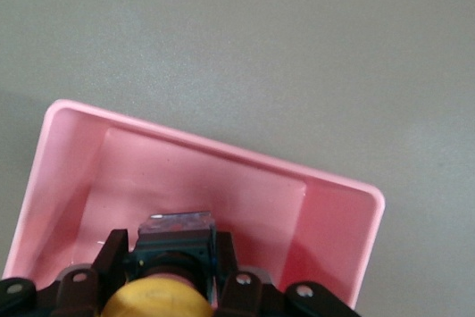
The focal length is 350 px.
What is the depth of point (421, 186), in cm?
21.4
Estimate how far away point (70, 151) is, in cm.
16.5
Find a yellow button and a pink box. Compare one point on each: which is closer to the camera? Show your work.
Yellow button: pixel (158, 311), depth: about 10.7 cm
Pink box: pixel (328, 219), depth: about 18.5 cm
Depths: 10.7 < 18.5
Closer: yellow button
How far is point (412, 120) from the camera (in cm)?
21.3
